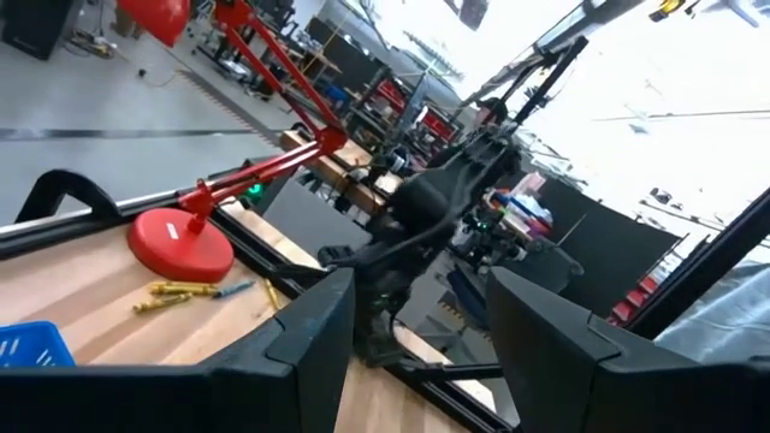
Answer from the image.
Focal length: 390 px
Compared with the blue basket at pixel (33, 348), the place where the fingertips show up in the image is higher.
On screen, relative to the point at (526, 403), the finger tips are higher.
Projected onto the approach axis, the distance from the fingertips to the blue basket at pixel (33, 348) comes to 0.16 m.
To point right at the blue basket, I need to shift 0.29 m to the left and 0.15 m down.
